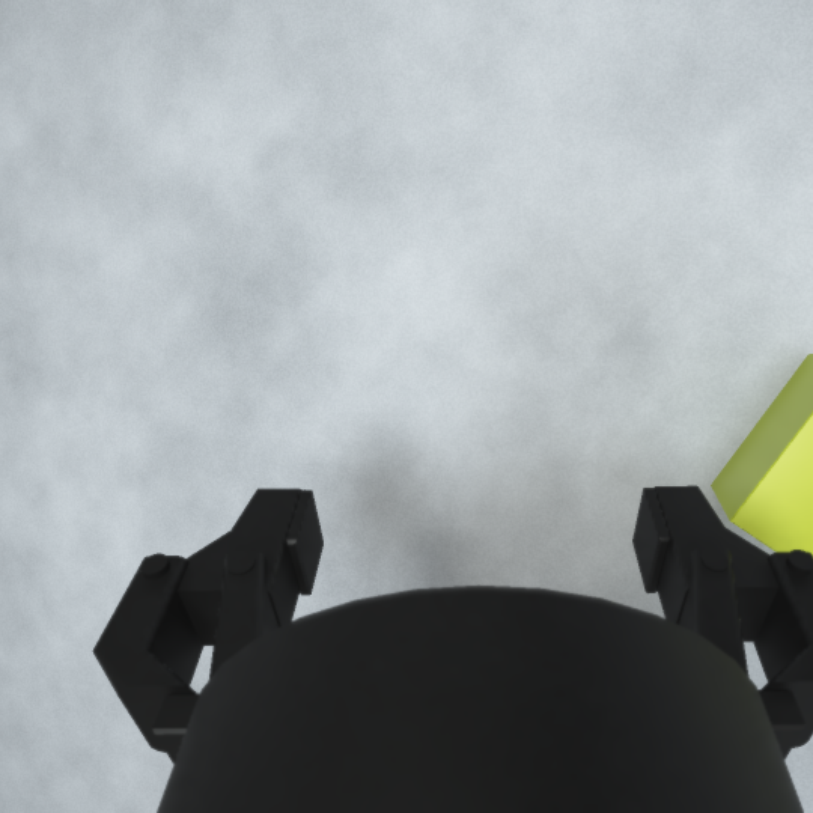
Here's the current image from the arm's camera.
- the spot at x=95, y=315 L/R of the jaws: Left.
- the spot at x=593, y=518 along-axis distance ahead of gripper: 4.7 cm.
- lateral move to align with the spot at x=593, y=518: Right by 3.7 cm.
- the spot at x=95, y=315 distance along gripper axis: 12.6 cm.
